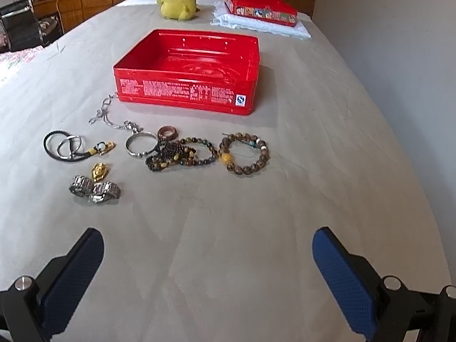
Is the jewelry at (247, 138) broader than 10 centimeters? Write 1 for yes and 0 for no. 0
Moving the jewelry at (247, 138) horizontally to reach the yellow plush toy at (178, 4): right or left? left
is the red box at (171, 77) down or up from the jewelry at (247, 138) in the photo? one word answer up
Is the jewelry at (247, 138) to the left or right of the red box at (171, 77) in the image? right
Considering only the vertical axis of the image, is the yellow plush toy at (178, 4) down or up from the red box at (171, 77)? up
